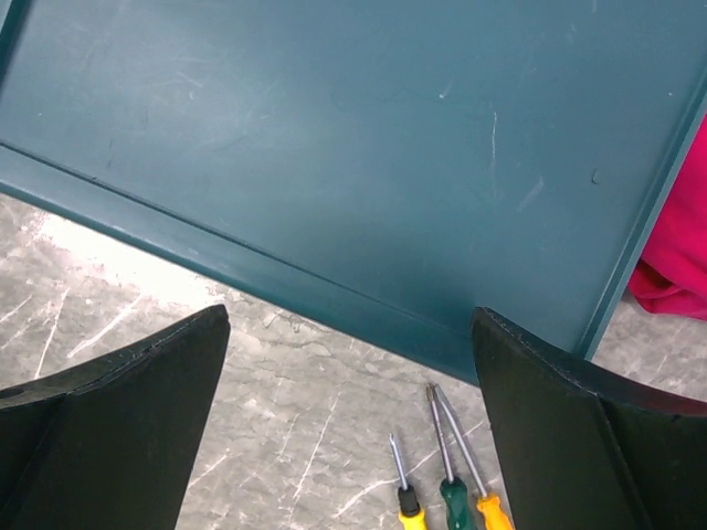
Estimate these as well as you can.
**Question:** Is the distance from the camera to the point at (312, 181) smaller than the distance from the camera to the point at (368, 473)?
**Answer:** yes

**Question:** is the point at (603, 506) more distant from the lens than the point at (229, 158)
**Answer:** no

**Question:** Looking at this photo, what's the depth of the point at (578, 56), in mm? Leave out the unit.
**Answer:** 148

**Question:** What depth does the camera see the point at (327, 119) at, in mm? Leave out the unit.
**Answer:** 147

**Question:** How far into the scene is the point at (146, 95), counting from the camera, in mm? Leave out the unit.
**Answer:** 144

